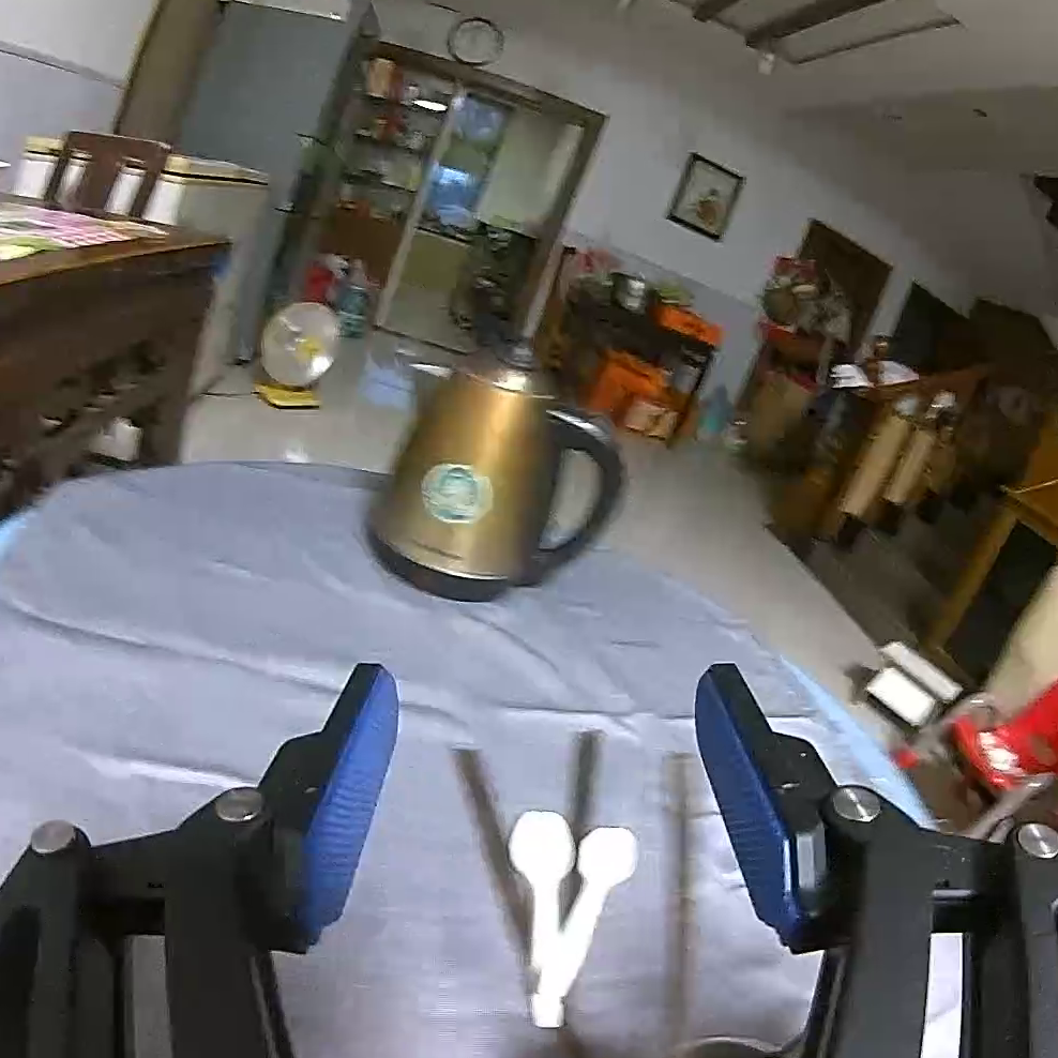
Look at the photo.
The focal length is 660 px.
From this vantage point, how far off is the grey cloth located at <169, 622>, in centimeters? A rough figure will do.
~41 centimeters
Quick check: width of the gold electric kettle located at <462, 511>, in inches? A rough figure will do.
~8 inches
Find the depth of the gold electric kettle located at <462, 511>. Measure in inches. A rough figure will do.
~22 inches
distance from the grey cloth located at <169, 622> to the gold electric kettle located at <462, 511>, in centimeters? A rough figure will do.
~26 centimeters
